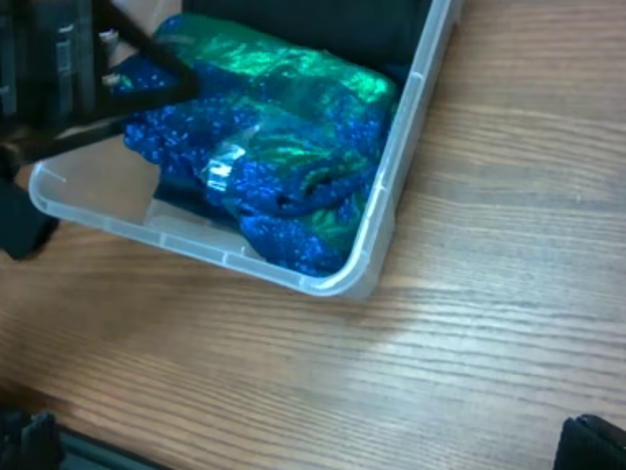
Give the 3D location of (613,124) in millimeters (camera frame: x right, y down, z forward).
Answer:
(244, -90, 434)

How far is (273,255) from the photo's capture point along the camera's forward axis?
1.245 feet

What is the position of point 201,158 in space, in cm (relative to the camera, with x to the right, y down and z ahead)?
(-8.3, -5.7, 39.8)

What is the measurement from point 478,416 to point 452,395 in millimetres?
24

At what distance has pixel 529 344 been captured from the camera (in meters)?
0.402

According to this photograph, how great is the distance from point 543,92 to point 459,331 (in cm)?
21.7

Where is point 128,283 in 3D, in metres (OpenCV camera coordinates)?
(-0.180, 0.048, 0.519)

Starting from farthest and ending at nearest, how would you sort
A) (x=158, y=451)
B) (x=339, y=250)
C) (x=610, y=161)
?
(x=158, y=451)
(x=610, y=161)
(x=339, y=250)

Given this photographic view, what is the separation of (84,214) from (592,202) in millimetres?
392

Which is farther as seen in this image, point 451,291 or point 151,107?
point 451,291

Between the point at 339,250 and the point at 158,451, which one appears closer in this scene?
the point at 339,250

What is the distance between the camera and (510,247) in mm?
428

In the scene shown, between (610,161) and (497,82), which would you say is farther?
(497,82)

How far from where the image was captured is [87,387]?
0.498 metres

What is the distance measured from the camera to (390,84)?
1.346 feet

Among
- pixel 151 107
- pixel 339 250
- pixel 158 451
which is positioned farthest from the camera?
pixel 158 451

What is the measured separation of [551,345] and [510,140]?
0.568 ft

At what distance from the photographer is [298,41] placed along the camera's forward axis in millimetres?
433

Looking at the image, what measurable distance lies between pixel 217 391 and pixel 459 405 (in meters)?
0.203

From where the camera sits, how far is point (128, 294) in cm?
51.6

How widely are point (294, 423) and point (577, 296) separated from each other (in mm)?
242

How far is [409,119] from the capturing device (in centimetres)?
34.1

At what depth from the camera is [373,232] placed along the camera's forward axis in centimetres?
32.6
